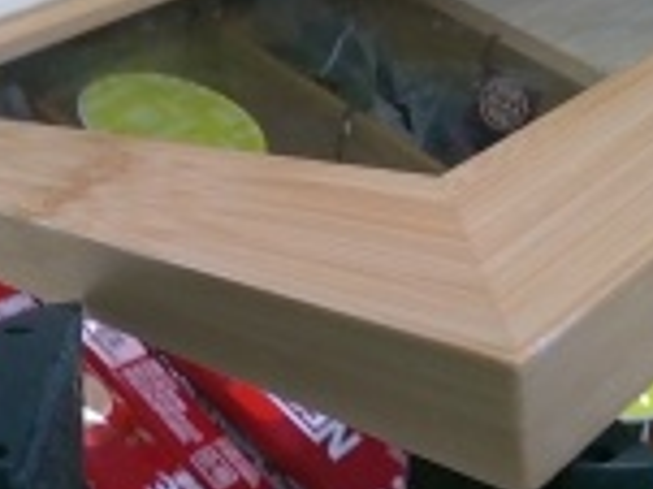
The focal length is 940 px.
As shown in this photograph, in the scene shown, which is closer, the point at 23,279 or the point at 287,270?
the point at 287,270

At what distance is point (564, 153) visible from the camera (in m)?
0.102

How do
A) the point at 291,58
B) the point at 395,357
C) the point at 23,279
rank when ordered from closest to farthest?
the point at 395,357, the point at 23,279, the point at 291,58

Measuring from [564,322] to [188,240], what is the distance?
4.0cm

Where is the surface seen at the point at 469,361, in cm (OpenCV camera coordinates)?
(1.1, 0.9, 7.4)

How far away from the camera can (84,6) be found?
0.940 ft

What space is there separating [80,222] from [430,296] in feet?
0.161

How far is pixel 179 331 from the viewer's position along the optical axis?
9.9 cm

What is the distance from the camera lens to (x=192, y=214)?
10.4 cm

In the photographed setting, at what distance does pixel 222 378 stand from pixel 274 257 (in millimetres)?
115

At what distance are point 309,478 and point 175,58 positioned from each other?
0.153 meters

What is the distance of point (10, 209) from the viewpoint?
0.410 feet

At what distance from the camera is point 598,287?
79 mm

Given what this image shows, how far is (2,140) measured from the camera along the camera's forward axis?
0.162 metres

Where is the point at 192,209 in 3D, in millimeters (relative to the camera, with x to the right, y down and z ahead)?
(-15, -4, 105)

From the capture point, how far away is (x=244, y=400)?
0.198 meters

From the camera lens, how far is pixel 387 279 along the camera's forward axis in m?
0.084

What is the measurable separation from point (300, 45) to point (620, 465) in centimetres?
23.9

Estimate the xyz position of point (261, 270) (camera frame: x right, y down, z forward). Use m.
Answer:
(-0.006, 0.003, 0.089)

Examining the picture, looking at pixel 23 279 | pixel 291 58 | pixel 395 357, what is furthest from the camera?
pixel 291 58

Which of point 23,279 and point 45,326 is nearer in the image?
point 45,326
